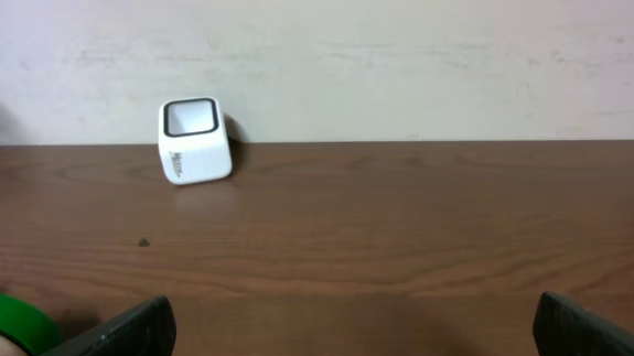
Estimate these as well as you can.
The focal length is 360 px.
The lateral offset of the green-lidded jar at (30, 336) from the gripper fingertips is 21.1 centimetres to the left.
